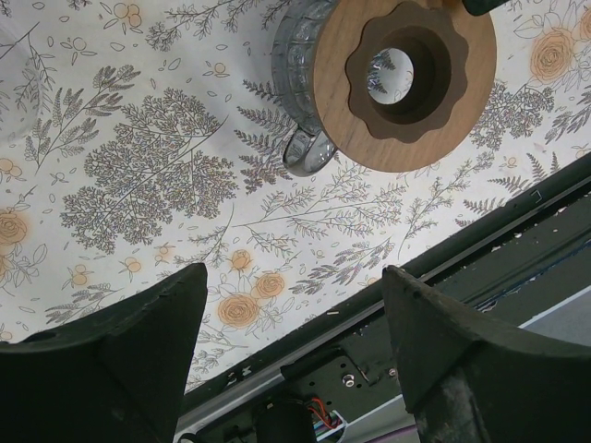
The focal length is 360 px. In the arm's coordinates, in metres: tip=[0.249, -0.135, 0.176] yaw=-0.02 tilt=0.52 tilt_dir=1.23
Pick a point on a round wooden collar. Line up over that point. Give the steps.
Round wooden collar: at (403, 152)
Where the gripper would land: (259, 175)
Gap right in the image ≈ 0.070 m
Gap up in the image ≈ 0.037 m
Image right, in the arm's axes = (cos(yaw), sin(yaw)) = (cos(-0.02), sin(-0.02)) = (1.000, -0.020)
Image up, in the arm's axes = (-sin(yaw), cos(yaw)) = (0.020, 1.000)
Move = gap right · image right + gap up · image up = 0.070 · (1.000, -0.020) + 0.037 · (0.020, 1.000) = (0.071, 0.036) m
Goal = tip + move = (0.249, -0.135) + (0.071, 0.036) = (0.320, -0.099) m
Length of the move = √(0.071² + 0.036²) = 0.080 m
Lined up to begin with (within 0.02 m)? 0.080 ≥ 0.02, so no
